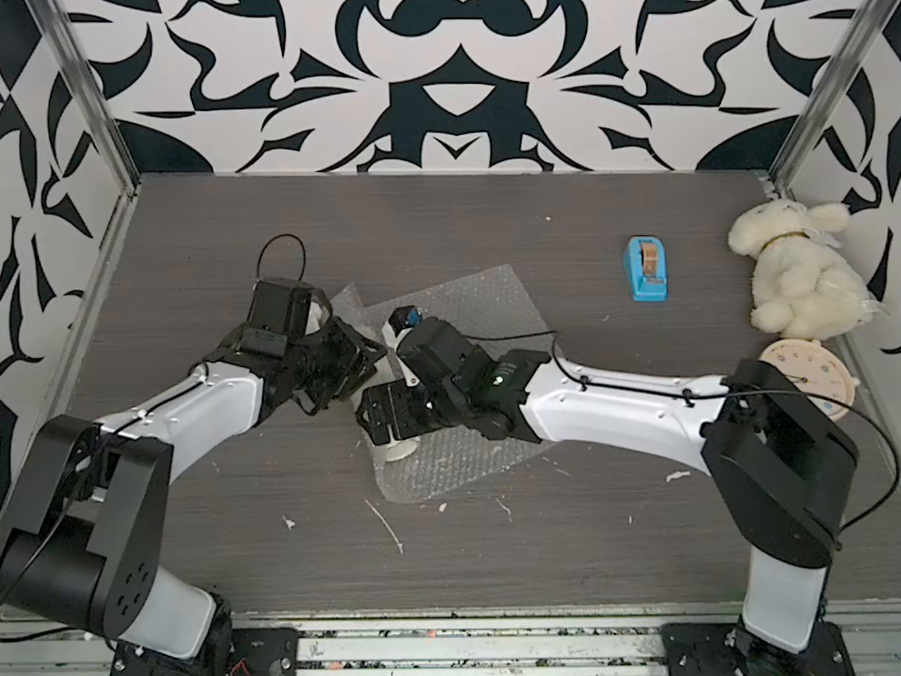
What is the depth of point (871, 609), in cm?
80.8
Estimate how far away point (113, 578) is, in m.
0.438
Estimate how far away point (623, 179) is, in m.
1.244
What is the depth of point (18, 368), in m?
0.942
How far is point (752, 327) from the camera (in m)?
1.013
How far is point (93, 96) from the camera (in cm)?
110.6
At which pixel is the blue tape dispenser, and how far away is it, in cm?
(647, 256), 106.4 cm
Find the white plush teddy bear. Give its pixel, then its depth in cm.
(808, 285), 95.6 cm
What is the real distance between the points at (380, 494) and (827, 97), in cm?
92.8
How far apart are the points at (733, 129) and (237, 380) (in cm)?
96.1
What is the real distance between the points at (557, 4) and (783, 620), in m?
0.817
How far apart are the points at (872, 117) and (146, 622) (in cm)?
112.3
